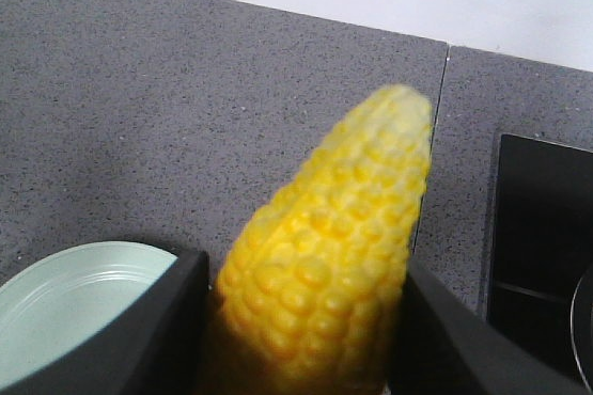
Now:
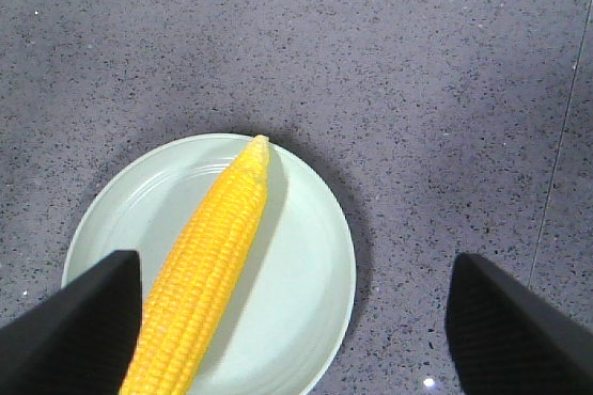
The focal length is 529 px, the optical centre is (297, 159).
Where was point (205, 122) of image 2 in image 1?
[98, 231]
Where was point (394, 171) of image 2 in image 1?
hidden
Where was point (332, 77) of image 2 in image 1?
[221, 187]
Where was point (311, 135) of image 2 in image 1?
[200, 240]
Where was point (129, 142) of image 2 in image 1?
[19, 253]
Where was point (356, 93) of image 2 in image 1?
[242, 201]
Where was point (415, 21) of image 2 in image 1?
[294, 139]
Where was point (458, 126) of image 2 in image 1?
hidden
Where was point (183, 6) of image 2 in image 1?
[83, 124]
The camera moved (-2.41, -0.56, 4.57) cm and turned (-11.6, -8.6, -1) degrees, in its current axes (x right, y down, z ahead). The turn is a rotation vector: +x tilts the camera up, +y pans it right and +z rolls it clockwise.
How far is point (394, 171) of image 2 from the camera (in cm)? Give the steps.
Match in image 1: hidden, so can't triangulate
Depth by eye ≈ 38.5 cm
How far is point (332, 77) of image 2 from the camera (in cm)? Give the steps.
Match in image 1: (221, 187)
Lens distortion: small
Corrected for the turn = (221, 187) rotated by (11.6, 8.6, 1) degrees = (301, 79)
Parallax in x = 301 - 332 = -31 px
Pixels from centre = 301 - 297 = 4 px
Depth = (focal length · move right - pixels from centre · move ahead) / parallax = (529 · (-2.41) - 4 · 4.57) / (-31) = (-1274.89 - 18.28) / (-31) = -1293.17 / (-31) = 41.7 cm
